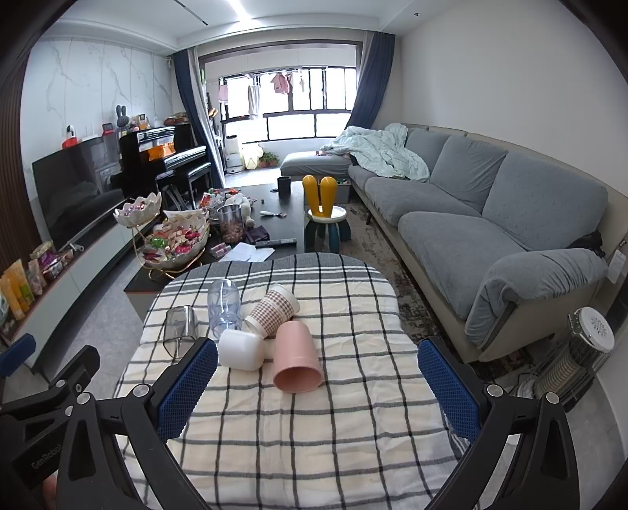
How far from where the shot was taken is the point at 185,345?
0.40m

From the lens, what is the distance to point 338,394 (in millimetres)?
335

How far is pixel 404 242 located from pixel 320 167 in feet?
4.98

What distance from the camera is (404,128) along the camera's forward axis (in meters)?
2.26

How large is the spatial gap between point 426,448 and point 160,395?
13.57 inches

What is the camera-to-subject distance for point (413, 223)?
42.13 inches

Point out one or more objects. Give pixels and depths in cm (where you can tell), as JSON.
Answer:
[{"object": "checked cup", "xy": [273, 310], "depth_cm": 42.0}, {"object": "yellow-backed stool", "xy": [324, 220], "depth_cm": 146.4}, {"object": "glass", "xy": [181, 328]}, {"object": "grey sofa", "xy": [491, 220], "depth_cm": 110.3}, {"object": "tumbler", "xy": [224, 304], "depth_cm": 45.2}, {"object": "white cup", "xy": [240, 349], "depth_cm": 34.4}]

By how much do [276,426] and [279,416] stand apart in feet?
0.05

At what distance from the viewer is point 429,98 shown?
1980 mm

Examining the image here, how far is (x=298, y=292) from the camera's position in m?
0.54

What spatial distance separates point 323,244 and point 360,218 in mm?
650

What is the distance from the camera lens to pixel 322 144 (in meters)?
4.22

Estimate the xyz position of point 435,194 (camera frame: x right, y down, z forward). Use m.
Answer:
(0.781, -0.500, 1.415)

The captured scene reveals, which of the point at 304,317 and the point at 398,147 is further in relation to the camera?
the point at 398,147

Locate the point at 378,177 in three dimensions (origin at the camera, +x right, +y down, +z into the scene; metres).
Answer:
(0.450, -0.685, 1.669)

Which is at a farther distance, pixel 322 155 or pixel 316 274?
pixel 322 155

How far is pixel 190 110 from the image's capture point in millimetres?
2456

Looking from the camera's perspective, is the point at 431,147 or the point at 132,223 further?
the point at 431,147
